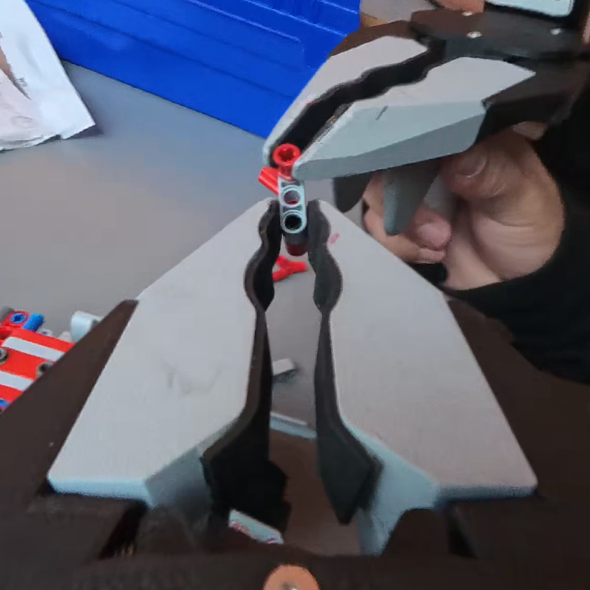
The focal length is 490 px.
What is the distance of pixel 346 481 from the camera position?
76 millimetres

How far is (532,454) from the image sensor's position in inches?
2.76

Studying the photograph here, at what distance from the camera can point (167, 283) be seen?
0.100 meters

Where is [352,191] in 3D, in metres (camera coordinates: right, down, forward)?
(0.024, -0.044, 0.201)

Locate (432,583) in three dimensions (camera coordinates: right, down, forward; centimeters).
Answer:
(1.4, 2.9, 5.4)

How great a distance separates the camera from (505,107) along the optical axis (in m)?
0.150

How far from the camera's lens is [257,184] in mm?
406

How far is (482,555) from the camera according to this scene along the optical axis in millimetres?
60

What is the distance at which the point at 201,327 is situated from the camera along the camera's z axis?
90 millimetres

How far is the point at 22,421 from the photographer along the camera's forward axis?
0.242 ft

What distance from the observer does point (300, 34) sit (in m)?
0.559

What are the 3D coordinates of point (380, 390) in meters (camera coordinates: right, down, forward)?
(0.013, 0.014, 0.079)
